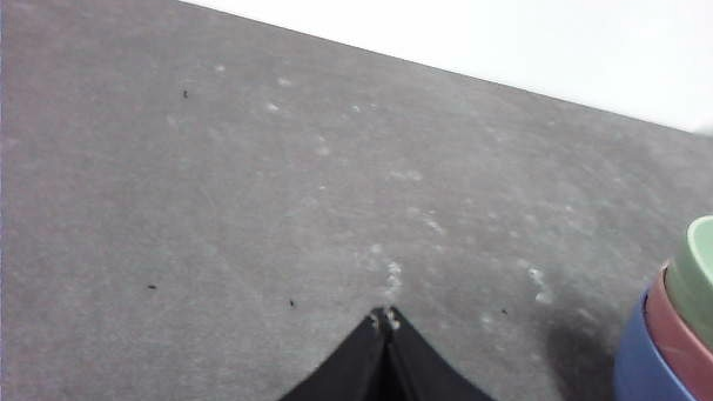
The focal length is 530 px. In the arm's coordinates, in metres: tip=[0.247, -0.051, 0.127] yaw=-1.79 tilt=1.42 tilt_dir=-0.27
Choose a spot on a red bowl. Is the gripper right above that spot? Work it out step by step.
Red bowl: pixel (703, 374)
Spot straight below the gripper: below the image
Gap right in the image ≈ 0.152 m
Gap up in the image ≈ 0.062 m
Image right, in the arm's axes = (cos(yaw), sin(yaw)) = (cos(-1.79), sin(-1.79)) = (-0.217, -0.976)
Image up, in the arm's axes = (-sin(yaw), cos(yaw)) = (0.976, -0.217)
Move = gap right × image right + gap up × image up = 0.152 × (-0.217, -0.976) + 0.062 × (0.976, -0.217) = (0.028, -0.162) m
New position = tip + move = (0.247, -0.051) + (0.028, -0.162) = (0.275, -0.213) m
Distance to move = √(0.028² + (-0.162)²) = 0.164 m
Lined up (within 0.02 m)? 0.164 ≥ 0.02, so no
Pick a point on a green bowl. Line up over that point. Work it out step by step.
Green bowl: pixel (708, 275)
Spot straight below the gripper: below the image
Gap right in the image ≈ 0.149 m
Gap up in the image ≈ 0.087 m
Image right, in the arm's axes = (cos(yaw), sin(yaw)) = (cos(-1.79), sin(-1.79)) = (-0.217, -0.976)
Image up, in the arm's axes = (-sin(yaw), cos(yaw)) = (0.976, -0.217)
Move = gap right × image right + gap up × image up = 0.149 × (-0.217, -0.976) + 0.087 × (0.976, -0.217) = (0.053, -0.164) m
New position = tip + move = (0.247, -0.051) + (0.053, -0.164) = (0.300, -0.215) m
Distance to move = √(0.053² + (-0.164)²) = 0.172 m
Lined up already (within 0.02 m)? 0.172 ≥ 0.02, so no
